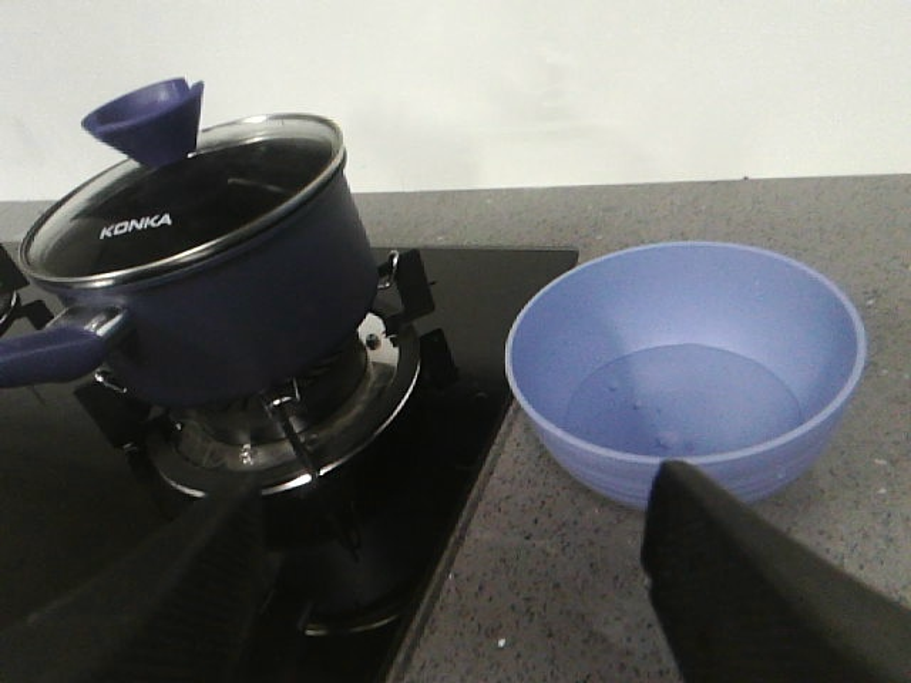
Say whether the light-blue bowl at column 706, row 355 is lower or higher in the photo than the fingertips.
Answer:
higher
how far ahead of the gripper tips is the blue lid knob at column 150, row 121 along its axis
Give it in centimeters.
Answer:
25.2
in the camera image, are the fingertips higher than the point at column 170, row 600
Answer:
yes
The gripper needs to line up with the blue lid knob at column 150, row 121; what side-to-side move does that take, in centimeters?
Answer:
left: 14.5
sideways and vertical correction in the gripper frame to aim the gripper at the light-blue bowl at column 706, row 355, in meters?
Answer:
right: 0.123; down: 0.062
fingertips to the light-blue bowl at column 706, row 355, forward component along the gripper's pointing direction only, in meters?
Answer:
0.216
